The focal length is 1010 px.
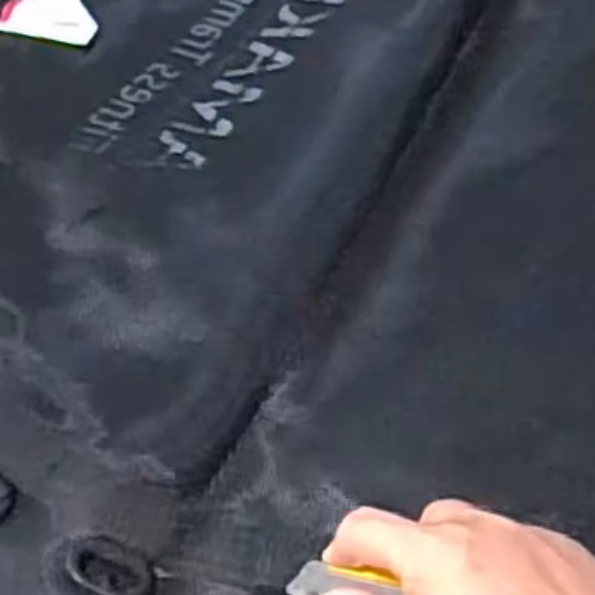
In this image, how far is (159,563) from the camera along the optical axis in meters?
0.488

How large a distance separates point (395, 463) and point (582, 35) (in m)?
0.430

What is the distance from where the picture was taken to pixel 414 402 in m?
0.582

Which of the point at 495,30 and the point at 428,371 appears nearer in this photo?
the point at 428,371

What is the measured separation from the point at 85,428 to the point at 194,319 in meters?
0.107

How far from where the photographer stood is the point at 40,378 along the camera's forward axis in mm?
569

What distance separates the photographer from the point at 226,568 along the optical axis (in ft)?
1.594

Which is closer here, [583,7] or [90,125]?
[90,125]

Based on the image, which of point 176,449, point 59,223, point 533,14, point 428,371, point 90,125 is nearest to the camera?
point 176,449

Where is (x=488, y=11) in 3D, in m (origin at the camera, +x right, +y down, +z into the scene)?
(0.150, -0.225, 0.821)

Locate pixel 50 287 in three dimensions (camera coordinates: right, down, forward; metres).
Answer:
(-0.153, -0.006, 0.626)

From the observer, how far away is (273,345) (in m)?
0.605

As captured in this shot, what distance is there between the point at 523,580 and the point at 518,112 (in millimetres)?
452

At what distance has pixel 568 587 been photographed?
390mm

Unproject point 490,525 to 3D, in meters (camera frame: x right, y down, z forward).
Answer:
(0.079, 0.093, 0.413)

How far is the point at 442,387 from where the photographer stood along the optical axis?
594mm

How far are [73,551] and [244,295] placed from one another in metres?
0.208

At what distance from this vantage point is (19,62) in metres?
0.792

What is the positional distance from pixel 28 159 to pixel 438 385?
33.7 centimetres

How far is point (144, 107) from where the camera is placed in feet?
2.478

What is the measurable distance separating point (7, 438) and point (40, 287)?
12.4cm

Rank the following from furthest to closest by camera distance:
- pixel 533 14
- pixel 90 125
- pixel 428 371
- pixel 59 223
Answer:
pixel 533 14
pixel 90 125
pixel 59 223
pixel 428 371
